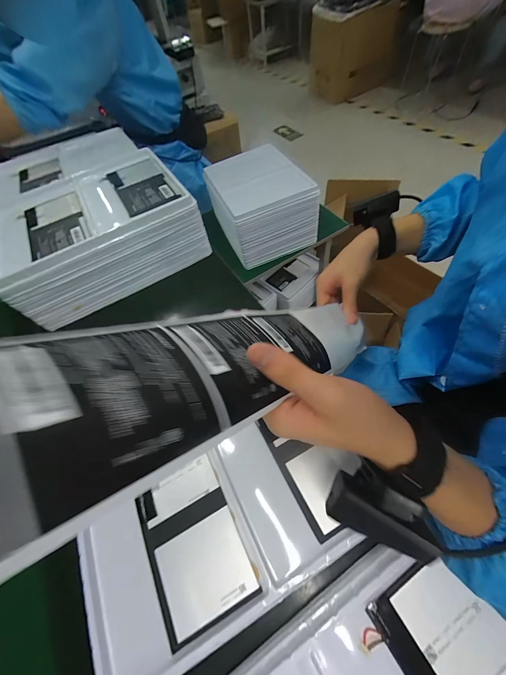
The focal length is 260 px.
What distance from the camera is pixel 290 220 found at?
2.307ft

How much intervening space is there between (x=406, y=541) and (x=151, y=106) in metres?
1.052

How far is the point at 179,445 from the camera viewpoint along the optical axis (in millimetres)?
112

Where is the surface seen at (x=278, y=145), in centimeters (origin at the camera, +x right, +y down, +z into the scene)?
(19.4, -145.0, 193.0)

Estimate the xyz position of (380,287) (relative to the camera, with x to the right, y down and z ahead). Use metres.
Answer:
(0.628, -0.245, 1.258)

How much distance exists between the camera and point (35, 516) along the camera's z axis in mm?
73

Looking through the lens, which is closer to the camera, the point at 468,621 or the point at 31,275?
the point at 468,621

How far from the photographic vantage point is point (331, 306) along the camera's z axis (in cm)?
38.5

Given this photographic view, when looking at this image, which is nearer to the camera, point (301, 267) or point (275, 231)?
point (275, 231)

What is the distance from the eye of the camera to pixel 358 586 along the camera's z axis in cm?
22.9

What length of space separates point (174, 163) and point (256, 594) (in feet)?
3.575

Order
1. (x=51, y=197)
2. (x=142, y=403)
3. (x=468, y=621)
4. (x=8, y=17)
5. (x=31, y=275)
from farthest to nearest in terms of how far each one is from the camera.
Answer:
(x=8, y=17) > (x=51, y=197) > (x=31, y=275) > (x=468, y=621) > (x=142, y=403)

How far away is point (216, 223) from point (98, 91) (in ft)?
1.486

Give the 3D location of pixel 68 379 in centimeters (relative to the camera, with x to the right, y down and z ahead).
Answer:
(-7.3, 1.6, 10.1)

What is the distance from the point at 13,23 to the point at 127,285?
0.845 metres

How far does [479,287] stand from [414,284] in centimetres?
92.8

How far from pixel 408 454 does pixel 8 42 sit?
4.292 ft

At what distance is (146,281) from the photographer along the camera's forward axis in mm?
474

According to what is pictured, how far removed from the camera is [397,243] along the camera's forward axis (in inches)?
15.54

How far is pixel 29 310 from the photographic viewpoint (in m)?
0.404

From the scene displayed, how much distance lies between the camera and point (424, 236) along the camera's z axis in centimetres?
37.8

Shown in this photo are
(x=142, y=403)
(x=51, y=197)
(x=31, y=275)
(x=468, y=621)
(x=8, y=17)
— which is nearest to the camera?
(x=142, y=403)

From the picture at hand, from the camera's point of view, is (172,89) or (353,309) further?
(172,89)
